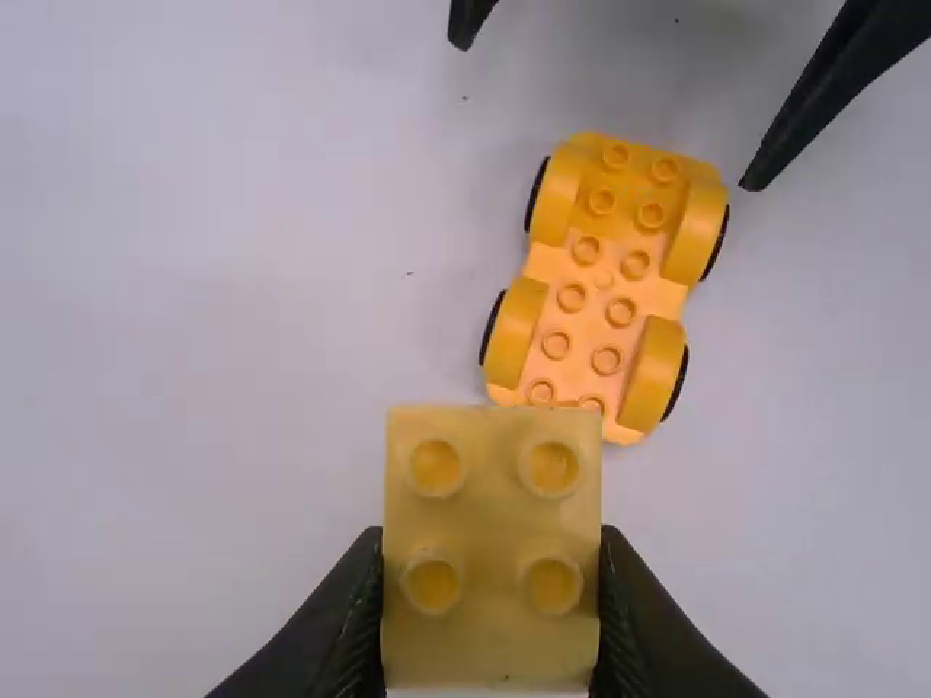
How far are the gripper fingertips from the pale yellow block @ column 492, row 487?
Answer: The pale yellow block @ column 492, row 487 is 19 mm away.
